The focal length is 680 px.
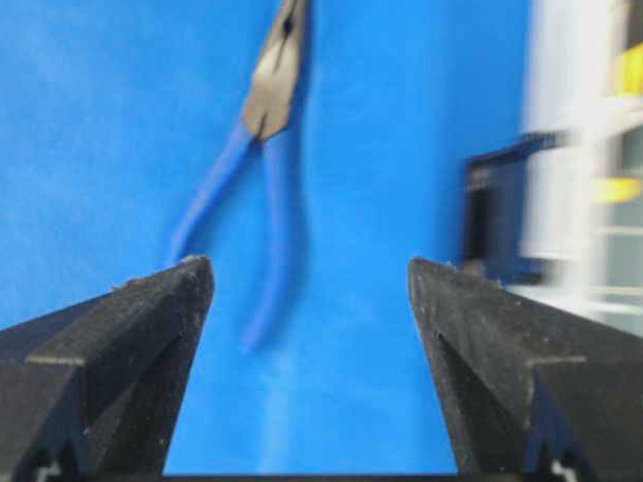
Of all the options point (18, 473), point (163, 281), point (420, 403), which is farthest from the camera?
point (420, 403)

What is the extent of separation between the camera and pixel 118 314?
0.355ft

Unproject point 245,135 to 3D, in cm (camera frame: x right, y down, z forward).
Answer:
(-3.1, -4.3, 27.7)

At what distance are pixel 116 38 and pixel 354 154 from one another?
0.364 ft

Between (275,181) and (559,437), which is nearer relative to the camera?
(559,437)

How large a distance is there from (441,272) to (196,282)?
5.0 cm

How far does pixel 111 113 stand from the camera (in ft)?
0.930

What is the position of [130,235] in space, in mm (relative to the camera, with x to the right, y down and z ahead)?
(-79, -2, 280)

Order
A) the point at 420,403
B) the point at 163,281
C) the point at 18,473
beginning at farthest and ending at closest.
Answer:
the point at 420,403, the point at 163,281, the point at 18,473

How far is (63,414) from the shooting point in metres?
0.079

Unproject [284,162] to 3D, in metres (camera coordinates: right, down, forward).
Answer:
(-0.015, -0.032, 0.277)

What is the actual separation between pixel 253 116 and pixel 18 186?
0.104 m

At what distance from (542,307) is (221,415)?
0.187 metres

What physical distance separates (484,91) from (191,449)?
18.6 cm

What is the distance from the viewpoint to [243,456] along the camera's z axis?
0.272m

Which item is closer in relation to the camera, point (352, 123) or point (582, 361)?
point (582, 361)

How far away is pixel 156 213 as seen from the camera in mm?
280

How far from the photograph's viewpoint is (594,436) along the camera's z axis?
78 mm

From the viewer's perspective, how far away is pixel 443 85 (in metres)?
0.275

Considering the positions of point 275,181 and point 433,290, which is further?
point 275,181

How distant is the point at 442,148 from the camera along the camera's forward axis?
273 millimetres

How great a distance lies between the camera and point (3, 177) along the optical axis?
11.23 inches

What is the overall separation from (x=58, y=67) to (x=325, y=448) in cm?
19.2
